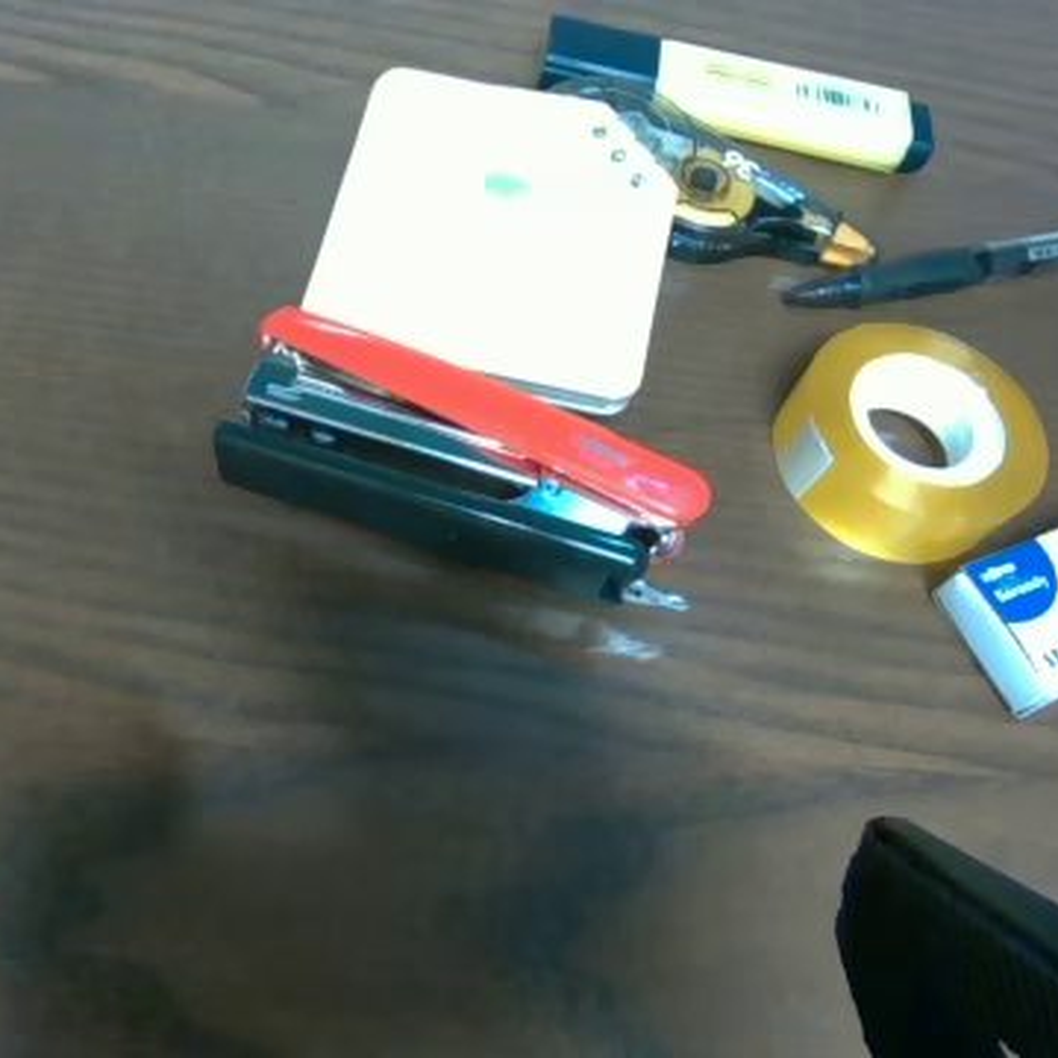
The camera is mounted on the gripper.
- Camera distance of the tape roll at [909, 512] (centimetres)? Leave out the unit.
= 20.4
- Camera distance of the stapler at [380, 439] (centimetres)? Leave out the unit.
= 19.8
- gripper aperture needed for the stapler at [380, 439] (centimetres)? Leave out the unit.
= 3.7
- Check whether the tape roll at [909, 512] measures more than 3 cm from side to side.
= yes
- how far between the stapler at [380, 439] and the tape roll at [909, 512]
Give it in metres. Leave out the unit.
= 0.115
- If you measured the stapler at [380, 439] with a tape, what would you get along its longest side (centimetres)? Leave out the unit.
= 9.5
